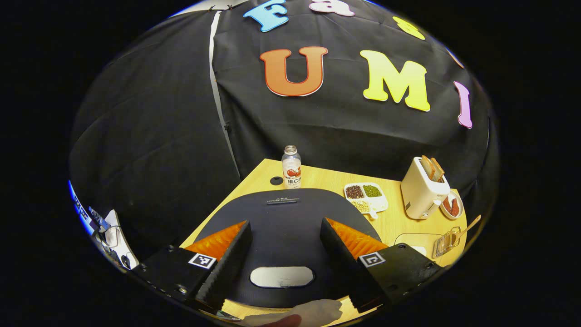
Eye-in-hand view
> Need depth of point 250,123 from the camera.
~0.704 meters
> Estimate depth: point 197,166.
~0.705 meters
> Tell me how far into the scene point 292,182 sits, measured from the camera.
~0.454 meters
> hey which is further back, point 294,161 or point 234,86
point 234,86
> How far off is point 367,88 from whoever took this picture?
~0.427 meters
